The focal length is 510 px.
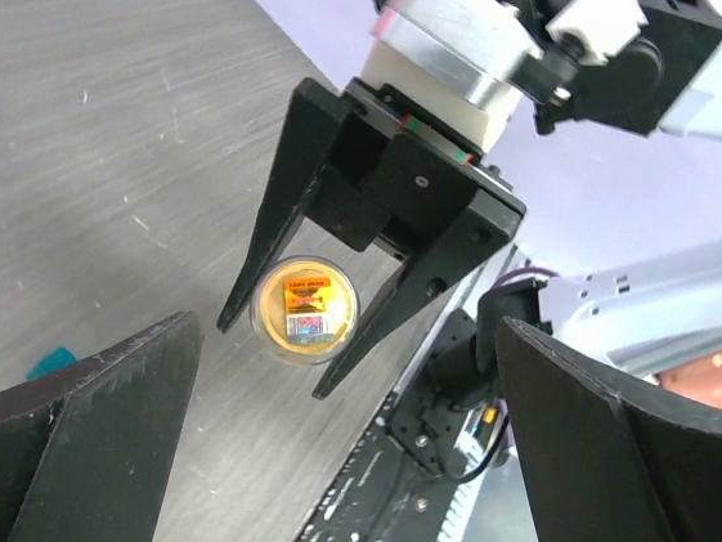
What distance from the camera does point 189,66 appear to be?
549 millimetres

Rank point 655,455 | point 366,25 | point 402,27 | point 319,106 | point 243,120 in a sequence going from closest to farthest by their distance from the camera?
point 655,455 < point 402,27 < point 319,106 < point 243,120 < point 366,25

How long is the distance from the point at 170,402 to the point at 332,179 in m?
0.141

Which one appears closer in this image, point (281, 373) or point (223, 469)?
point (223, 469)

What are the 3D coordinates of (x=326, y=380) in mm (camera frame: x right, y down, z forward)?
(-16, 51, 237)

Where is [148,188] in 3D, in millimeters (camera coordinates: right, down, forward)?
(-189, -73, 444)

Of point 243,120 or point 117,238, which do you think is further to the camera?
point 243,120

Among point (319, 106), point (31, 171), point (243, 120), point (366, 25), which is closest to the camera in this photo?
point (319, 106)

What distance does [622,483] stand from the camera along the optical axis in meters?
0.082

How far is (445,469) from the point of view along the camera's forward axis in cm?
47.3

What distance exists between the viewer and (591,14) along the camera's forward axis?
0.146 metres

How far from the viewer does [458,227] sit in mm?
197

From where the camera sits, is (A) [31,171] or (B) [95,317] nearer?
(B) [95,317]

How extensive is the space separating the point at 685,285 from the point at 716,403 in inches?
20.42

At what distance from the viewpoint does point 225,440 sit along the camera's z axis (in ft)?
1.237

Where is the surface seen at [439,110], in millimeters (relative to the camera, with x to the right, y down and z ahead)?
(31, -63, 196)

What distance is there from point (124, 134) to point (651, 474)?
1.602 ft

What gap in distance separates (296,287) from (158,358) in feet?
0.272

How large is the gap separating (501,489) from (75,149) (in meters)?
0.509

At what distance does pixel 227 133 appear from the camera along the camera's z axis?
0.534 metres

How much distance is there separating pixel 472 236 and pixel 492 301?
0.906ft

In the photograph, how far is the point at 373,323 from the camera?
226mm

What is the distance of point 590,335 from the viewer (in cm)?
39.5
